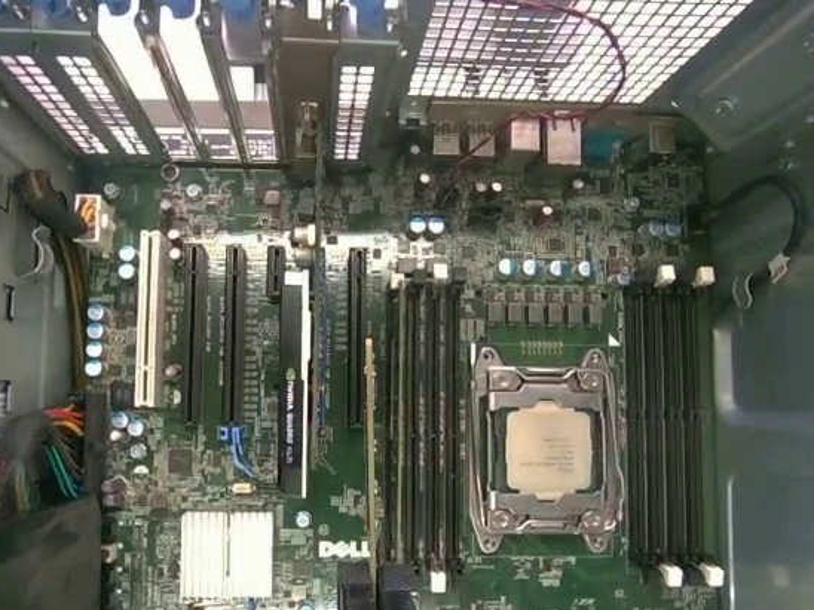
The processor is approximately 4.4cm in width.
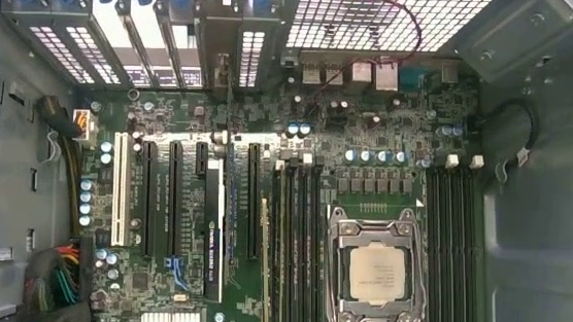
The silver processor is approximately 4.4cm in width.
